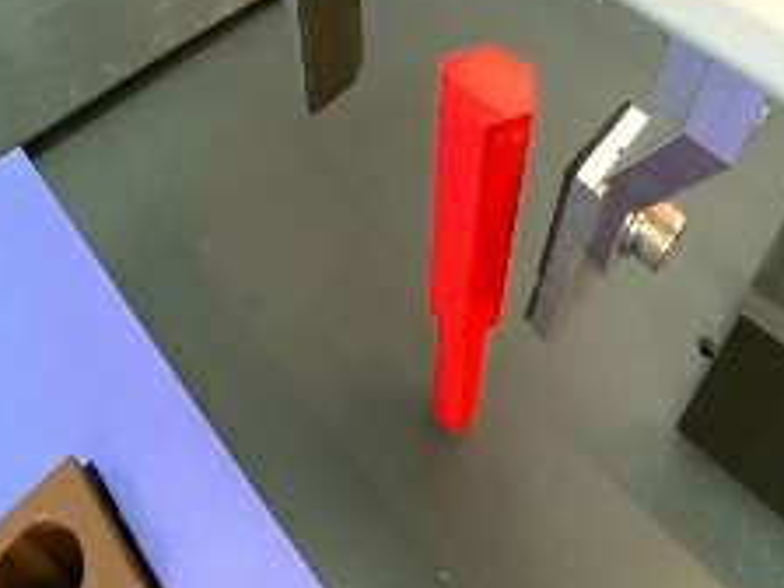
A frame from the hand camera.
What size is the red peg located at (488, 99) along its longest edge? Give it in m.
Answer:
Probably 0.098 m.
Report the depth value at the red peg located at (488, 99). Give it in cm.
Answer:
The red peg located at (488, 99) sits about 11.2 cm away.
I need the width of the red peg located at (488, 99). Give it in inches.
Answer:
roughly 0.7 in
